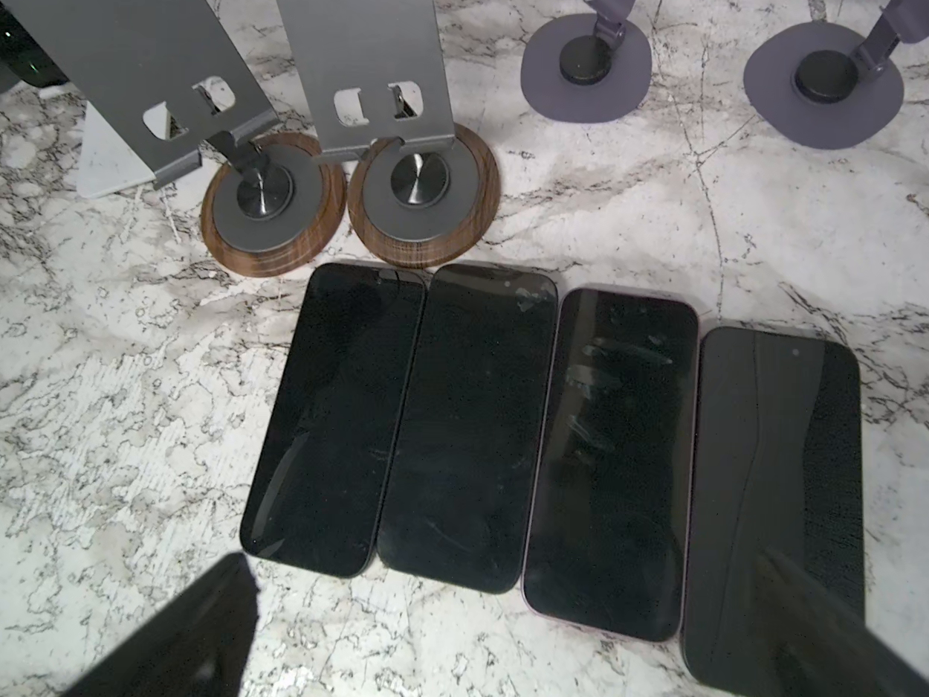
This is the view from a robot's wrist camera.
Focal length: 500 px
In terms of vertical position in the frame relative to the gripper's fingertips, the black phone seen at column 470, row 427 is further up.
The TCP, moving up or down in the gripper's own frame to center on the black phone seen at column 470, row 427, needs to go 0.08 m down.
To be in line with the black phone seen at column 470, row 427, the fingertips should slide 0.01 m left.
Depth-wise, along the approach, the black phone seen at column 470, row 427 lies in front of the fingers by 0.13 m.
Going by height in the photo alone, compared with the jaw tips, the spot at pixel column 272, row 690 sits lower.
